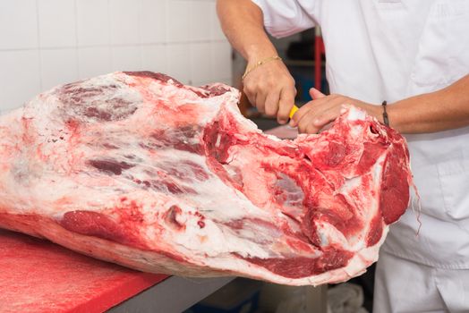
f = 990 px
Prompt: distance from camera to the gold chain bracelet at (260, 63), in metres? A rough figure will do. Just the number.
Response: 1.7

